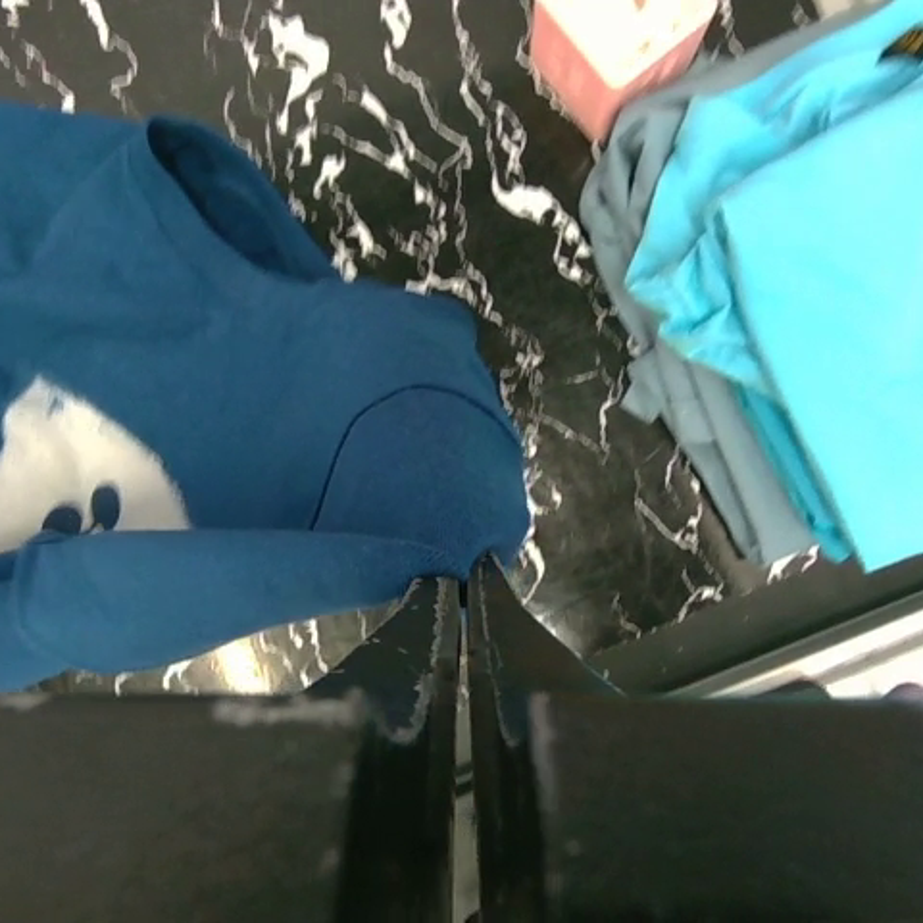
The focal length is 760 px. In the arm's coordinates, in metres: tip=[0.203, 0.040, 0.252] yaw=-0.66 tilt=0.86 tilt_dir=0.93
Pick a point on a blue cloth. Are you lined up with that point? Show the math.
Blue cloth: pixel (112, 360)
Going straight down, the gripper lands at: (481, 500)
Gap right in the picture ≈ -0.184 m
Gap up in the picture ≈ 0.071 m
Picture right, in the arm's axes = (cos(yaw), sin(yaw)) = (cos(-0.66), sin(-0.66)) = (0.790, -0.613)
Picture up, in the arm's axes = (-sin(yaw), cos(yaw)) = (0.613, 0.790)
Move = gap right * picture right + gap up * picture up = -0.184 * (0.790, -0.613) + 0.071 * (0.613, 0.790) = (-0.102, 0.169) m
New position = tip + move = (0.203, 0.040) + (-0.102, 0.169) = (0.101, 0.209) m
Length of the move = sqrt((-0.102)^2 + 0.169^2) = 0.197 m
Lined up (within 0.02 m)? 0.197 >= 0.02, so no
